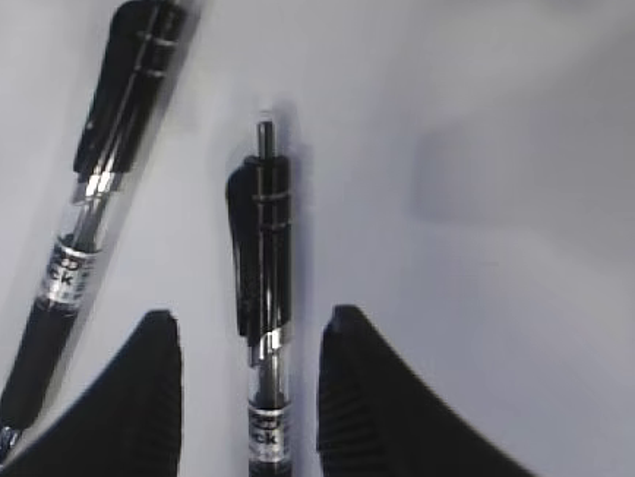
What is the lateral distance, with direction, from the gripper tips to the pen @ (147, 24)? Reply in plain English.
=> 2.1 cm left or so.
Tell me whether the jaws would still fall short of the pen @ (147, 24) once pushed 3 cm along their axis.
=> Yes
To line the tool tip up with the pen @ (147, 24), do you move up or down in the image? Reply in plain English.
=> Should be up.
